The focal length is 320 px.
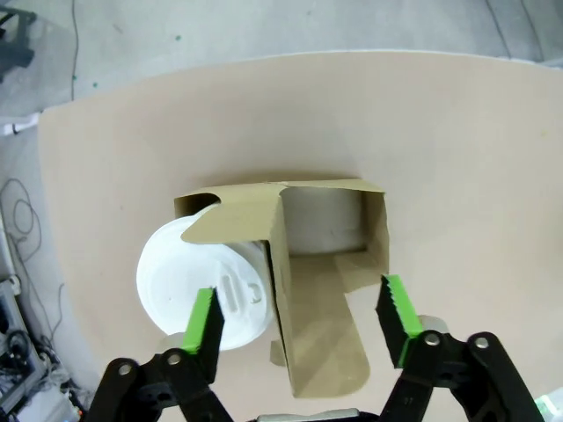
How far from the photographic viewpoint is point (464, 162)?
0.332 metres

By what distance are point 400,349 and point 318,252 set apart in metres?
0.252

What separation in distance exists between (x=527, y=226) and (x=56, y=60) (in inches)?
74.01

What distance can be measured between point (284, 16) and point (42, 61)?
4.169 feet

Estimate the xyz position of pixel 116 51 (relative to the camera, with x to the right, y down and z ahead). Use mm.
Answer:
(-742, -740, 1171)

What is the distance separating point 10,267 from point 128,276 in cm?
171.2

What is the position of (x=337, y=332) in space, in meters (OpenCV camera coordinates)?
(0.036, 0.074, 0.191)

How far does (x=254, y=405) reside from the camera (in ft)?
1.333

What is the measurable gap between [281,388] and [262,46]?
3.833 feet

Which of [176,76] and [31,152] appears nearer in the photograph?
[176,76]

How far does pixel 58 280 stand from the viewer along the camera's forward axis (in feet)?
4.571

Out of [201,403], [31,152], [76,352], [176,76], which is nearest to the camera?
[201,403]

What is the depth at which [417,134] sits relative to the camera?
32.8 cm

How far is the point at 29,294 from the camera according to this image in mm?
1426

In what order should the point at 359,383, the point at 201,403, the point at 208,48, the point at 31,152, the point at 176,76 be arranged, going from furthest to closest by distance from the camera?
the point at 31,152
the point at 208,48
the point at 176,76
the point at 359,383
the point at 201,403

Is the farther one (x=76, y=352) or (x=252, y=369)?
(x=76, y=352)

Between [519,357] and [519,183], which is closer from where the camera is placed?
[519,183]

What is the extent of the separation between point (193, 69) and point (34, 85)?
1597mm

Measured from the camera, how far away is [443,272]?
14.12 inches

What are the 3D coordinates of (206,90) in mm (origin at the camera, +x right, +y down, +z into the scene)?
(-82, -137, 326)

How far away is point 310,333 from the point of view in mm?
192

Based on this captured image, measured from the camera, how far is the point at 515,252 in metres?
0.351

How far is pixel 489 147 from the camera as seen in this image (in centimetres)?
32.7
